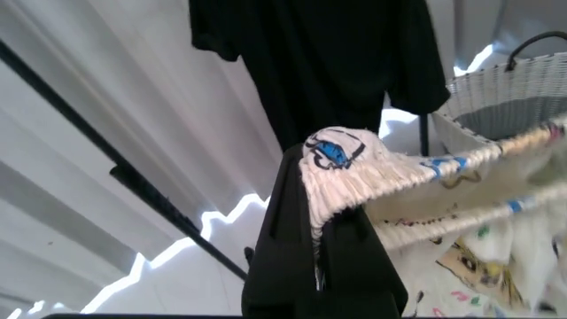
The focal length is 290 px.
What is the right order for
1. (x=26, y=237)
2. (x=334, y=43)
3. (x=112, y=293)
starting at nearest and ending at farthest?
(x=334, y=43) → (x=26, y=237) → (x=112, y=293)

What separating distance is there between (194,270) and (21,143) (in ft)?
2.45

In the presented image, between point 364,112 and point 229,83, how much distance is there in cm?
57.9

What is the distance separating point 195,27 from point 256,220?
2.865 ft

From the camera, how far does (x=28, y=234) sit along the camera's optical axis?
1022mm

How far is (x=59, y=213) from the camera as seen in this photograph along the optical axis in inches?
41.04

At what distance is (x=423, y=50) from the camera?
46.0 centimetres

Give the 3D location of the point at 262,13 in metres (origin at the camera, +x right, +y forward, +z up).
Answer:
(-0.029, 0.514, 0.262)

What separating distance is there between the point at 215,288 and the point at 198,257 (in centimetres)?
17.2

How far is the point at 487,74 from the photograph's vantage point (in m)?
0.80

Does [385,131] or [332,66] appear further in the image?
[385,131]

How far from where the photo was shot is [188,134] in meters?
1.09

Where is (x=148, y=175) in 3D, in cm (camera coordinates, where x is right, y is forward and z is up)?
(-50.5, 111.6, -6.1)

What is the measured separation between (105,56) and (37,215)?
62.5 centimetres

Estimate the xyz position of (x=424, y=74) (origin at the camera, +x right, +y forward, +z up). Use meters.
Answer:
(0.247, 0.484, 0.145)

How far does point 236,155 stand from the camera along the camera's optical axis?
1197 mm

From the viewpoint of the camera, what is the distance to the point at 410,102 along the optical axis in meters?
0.53

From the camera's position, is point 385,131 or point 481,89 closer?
point 481,89

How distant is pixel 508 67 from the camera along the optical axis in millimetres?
767

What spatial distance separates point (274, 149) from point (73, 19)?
80.0 centimetres

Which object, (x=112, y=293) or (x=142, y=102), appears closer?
(x=142, y=102)

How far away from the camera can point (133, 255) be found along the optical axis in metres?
1.29

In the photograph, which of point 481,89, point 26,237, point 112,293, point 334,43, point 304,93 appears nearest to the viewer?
point 334,43
